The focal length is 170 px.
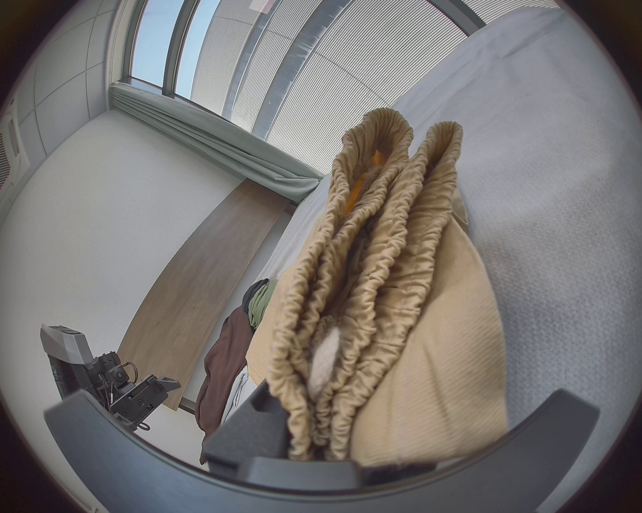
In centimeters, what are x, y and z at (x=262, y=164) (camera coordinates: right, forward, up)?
(-38.7, 105.4, 62.7)

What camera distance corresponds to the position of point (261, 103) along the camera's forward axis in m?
0.848

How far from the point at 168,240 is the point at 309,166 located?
99.2cm

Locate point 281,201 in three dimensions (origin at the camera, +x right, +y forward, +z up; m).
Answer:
(-0.297, 1.270, 0.420)

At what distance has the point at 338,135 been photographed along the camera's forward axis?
0.925 meters

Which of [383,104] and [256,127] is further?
[256,127]

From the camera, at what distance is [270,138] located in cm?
100.7

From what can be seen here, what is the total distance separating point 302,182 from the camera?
1099 mm

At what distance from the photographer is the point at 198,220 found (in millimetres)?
944

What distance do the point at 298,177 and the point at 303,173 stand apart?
0.037 m

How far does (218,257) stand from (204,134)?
91.5cm

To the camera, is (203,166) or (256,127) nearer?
(256,127)

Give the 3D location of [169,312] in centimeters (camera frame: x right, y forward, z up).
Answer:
(-74.2, 66.3, -27.3)

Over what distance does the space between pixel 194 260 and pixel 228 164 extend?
71.4 cm

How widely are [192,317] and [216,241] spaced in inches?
17.44

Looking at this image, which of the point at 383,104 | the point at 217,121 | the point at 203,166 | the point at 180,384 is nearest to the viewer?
the point at 180,384

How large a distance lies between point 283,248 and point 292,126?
0.822m

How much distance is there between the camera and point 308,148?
1024 millimetres

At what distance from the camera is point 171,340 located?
2.014 ft

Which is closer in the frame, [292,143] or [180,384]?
[180,384]

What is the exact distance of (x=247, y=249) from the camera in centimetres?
100.7

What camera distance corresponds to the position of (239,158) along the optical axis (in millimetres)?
1018

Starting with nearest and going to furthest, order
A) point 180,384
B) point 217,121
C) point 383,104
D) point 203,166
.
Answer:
point 180,384 → point 383,104 → point 217,121 → point 203,166
